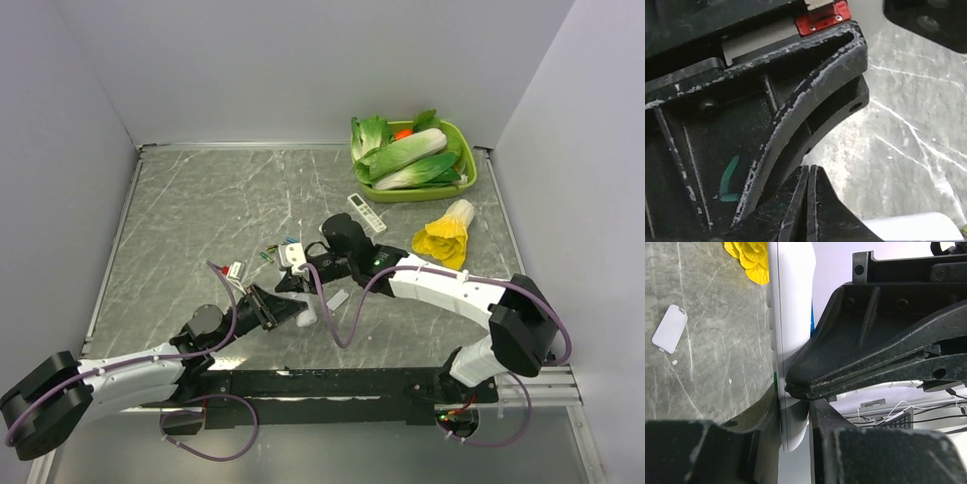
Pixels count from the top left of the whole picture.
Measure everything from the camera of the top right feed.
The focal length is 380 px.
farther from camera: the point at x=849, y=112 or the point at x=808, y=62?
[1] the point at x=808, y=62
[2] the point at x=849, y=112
[2]
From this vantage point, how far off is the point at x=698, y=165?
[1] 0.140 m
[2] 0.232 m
[1]
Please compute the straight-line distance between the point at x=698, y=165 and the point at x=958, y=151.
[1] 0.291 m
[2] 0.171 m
[1]
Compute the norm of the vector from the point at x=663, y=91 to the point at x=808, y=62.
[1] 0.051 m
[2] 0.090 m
[1]
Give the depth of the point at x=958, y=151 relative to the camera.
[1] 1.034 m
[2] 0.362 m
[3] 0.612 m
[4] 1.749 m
[2]
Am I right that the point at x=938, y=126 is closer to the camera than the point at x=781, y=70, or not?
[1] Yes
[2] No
[2]
